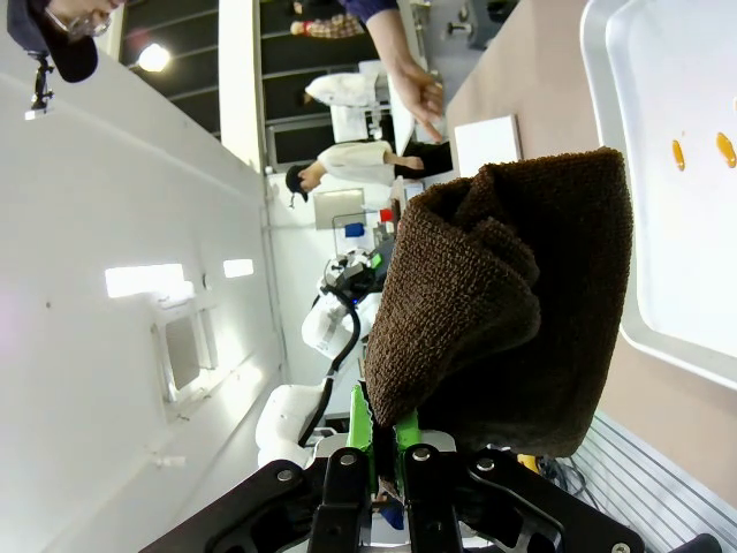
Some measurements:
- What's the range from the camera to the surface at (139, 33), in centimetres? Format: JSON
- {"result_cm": 516.6}
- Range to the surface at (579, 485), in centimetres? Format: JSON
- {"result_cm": 78.0}
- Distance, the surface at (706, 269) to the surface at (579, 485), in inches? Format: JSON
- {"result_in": 28.0}
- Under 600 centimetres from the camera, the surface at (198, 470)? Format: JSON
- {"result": true}
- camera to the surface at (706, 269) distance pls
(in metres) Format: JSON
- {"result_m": 0.272}
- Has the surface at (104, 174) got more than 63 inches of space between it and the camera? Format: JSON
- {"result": true}
